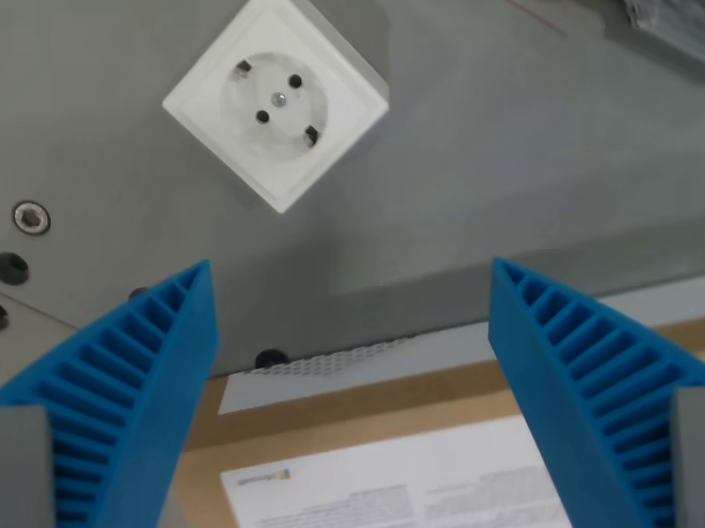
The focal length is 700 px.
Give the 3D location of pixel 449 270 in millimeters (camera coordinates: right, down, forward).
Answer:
(47, 3, 339)

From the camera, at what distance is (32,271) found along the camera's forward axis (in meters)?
0.343

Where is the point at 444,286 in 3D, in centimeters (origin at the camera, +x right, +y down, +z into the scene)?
(4.6, 1.1, 34.3)

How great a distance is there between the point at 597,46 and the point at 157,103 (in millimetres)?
190

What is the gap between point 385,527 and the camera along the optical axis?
32.5 centimetres

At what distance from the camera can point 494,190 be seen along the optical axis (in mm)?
323

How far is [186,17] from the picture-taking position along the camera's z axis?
293 millimetres

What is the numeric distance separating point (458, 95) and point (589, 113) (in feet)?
0.190

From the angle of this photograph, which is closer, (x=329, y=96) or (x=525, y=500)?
(x=329, y=96)

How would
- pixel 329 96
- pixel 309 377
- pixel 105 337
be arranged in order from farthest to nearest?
pixel 309 377
pixel 329 96
pixel 105 337

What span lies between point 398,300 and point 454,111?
3.78 inches

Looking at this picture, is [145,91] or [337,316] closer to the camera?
[145,91]

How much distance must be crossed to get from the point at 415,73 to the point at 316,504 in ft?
0.652

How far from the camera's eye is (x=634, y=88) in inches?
11.97

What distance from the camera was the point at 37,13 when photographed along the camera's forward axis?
29.3 centimetres

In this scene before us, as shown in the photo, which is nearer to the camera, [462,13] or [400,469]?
[462,13]

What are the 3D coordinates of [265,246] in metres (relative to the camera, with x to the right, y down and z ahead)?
(-0.042, -0.009, 0.336)

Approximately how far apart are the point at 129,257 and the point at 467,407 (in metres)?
0.175

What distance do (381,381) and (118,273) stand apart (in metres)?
0.139

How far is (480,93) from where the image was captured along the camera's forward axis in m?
0.305

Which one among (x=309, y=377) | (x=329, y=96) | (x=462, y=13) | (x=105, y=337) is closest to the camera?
(x=105, y=337)

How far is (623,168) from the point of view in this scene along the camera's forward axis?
31.8cm

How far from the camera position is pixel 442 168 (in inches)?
12.55
